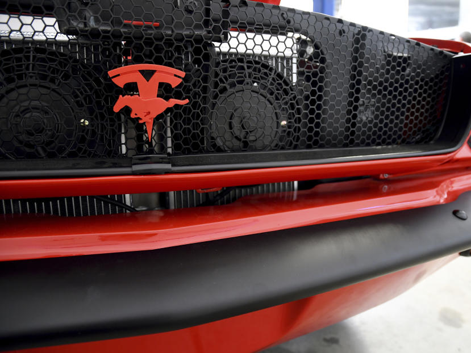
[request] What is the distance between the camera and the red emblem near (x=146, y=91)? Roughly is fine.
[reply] approximately 594 mm
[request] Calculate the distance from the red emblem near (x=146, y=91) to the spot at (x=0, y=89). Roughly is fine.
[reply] approximately 197 mm
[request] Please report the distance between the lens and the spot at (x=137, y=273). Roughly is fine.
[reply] approximately 575 mm
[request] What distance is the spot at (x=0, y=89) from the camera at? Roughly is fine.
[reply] approximately 571 mm
